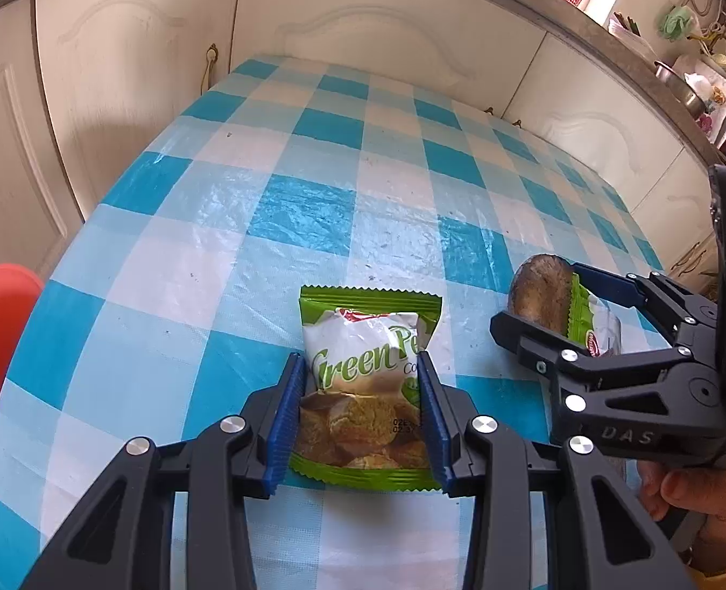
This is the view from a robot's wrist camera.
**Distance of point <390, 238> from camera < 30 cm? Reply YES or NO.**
YES

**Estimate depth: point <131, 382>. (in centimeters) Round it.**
10 cm

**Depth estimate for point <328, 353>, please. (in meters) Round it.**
0.11 m

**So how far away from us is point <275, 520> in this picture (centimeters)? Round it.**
9 cm

